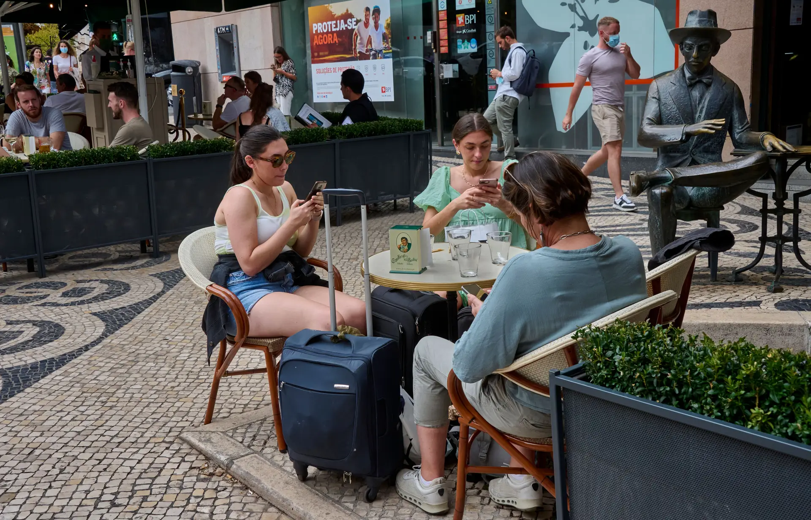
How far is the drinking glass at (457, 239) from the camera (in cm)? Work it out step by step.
Edge pixels: (457, 225), (457, 259)
Real size ≈ 14.9 cm
Apparent size = 259 - 225 = 34 px
Focal length ≈ 820 px
Distance = focal length * real size / apparent size = 820 * 14.9 / 34 = 359.4 cm
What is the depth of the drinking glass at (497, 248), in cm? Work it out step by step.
Edge pixels: (499, 231), (499, 265)
Real size ≈ 15.3 cm
Apparent size = 265 - 231 = 34 px
Distance = focal length * real size / apparent size = 820 * 15.3 / 34 = 369.0 cm
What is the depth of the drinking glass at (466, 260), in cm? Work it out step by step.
Edge pixels: (467, 243), (467, 277)
Real size ≈ 14.6 cm
Apparent size = 277 - 243 = 34 px
Distance = focal length * real size / apparent size = 820 * 14.6 / 34 = 352.1 cm
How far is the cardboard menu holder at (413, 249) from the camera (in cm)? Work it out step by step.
Edge pixels: (410, 225), (410, 273)
Real size ≈ 21.1 cm
Apparent size = 273 - 225 = 48 px
Distance = focal length * real size / apparent size = 820 * 21.1 / 48 = 360.5 cm
